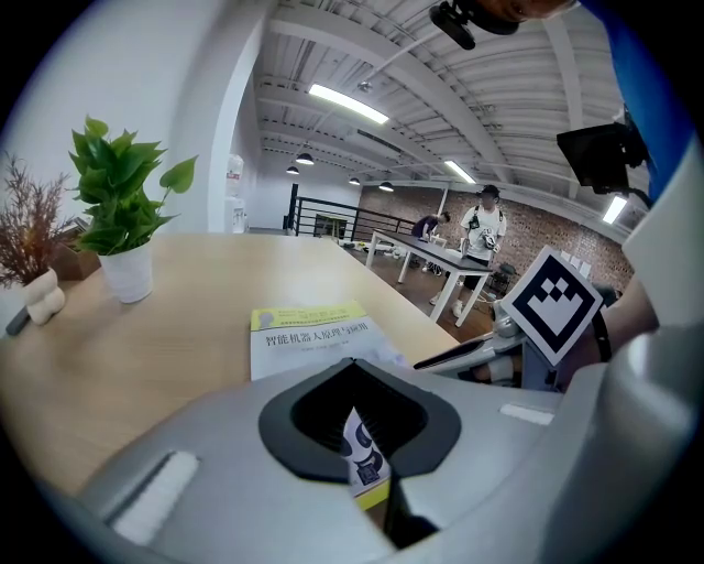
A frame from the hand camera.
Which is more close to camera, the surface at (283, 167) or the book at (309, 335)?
Between the book at (309, 335) and the surface at (283, 167), the nearer to the camera turns out to be the book at (309, 335).
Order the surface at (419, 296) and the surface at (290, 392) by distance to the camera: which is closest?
Between the surface at (419, 296) and the surface at (290, 392), the lens is nearest to the surface at (290, 392).
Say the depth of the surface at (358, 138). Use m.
The camera sees the surface at (358, 138) at a depth of 3.16 m.
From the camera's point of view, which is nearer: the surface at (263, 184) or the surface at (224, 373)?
Weighing the surface at (263, 184) against the surface at (224, 373) for camera distance, the nearer is the surface at (224, 373).
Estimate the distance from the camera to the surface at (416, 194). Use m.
The camera sees the surface at (416, 194) at a depth of 4.65 m.
